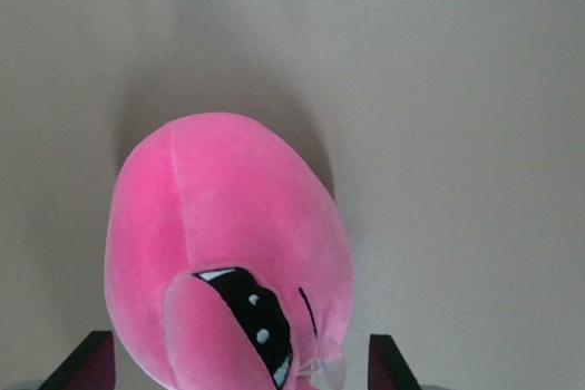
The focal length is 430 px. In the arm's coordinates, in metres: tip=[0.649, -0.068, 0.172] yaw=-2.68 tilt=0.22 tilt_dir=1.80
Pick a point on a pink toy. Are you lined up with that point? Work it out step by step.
Pink toy: at (230, 271)
Where the gripper would land: (243, 353)
Offset right in the image ≈ -0.008 m
Offset up in the image ≈ 0.022 m
Image right, in the arm's axes = (cos(yaw), sin(yaw)) = (cos(-2.68), sin(-2.68)) = (-0.895, -0.445)
Image up, in the arm's axes = (-sin(yaw), cos(yaw)) = (0.445, -0.895)
Move = offset right · image right + offset up · image up = -0.008 · (-0.895, -0.445) + 0.022 · (0.445, -0.895) = (0.017, -0.016) m
Target = tip + move = (0.649, -0.068) + (0.017, -0.016) = (0.666, -0.084) m
Distance to move = √(0.017² + (-0.016)²) = 0.023 m
Lined up (within 0.02 m)? 0.023 ≥ 0.02, so no
